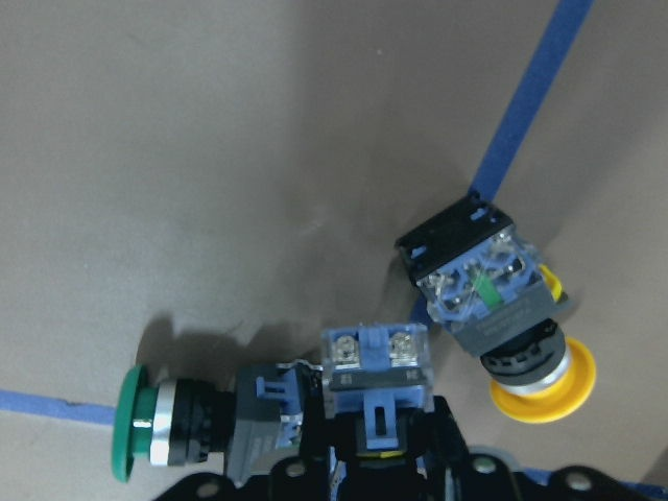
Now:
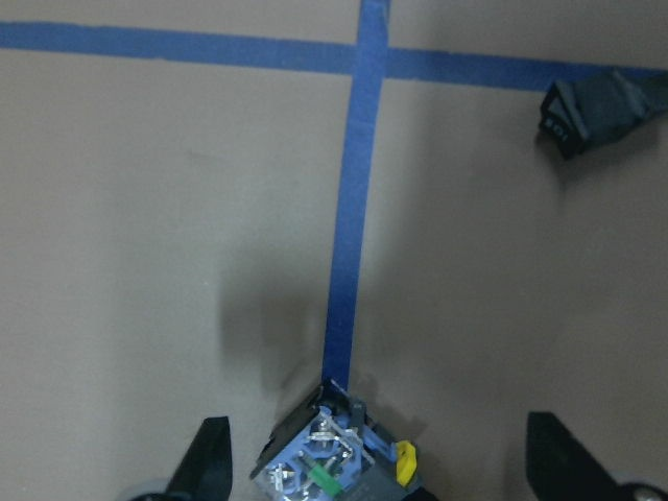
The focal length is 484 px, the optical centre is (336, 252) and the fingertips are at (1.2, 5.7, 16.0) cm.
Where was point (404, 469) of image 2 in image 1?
[554, 287]
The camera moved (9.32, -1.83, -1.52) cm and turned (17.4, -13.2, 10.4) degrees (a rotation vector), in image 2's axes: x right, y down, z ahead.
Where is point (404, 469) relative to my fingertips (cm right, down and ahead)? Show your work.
Same point in image 1: (554, 287)
Lens distortion: small
Corrected for the turn = (554, 287) rotated by (-17.4, 13.2, -10.4) degrees = (746, 398)
Disparity in x = 746 - 404 = 342 px
Pixels from centre = 746 - 336 = 410 px
Depth = (focal length * move right - pixels from centre * move ahead) / disparity = (484 * 9.32 - 410 * (-1.52)) / 342 = (4510.88 - (-623.2)) / 342 = 5134.08 / 342 = 15.0 cm
Right of the camera = (x - centre x) * depth / focal length = (404 - 336) * 15.0 / 484 = 2.1 cm
Down from the camera = (y - centre y) * depth / focal length = (469 - 252) * 15.0 / 484 = 6.7 cm
Offset = (right, down, depth) - fingertips = (2.1, 6.7, 15.0) - (1.2, 5.7, 16.0) = (0.9, 1.0, -1.0) cm
Would closing now pinch that exact spot? yes
